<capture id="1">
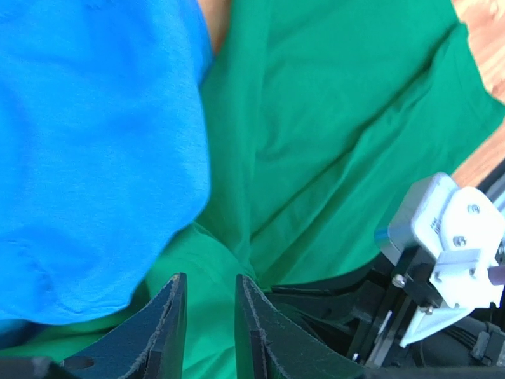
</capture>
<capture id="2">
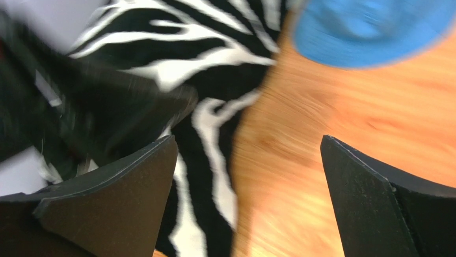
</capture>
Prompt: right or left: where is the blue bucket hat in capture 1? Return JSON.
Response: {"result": "left"}

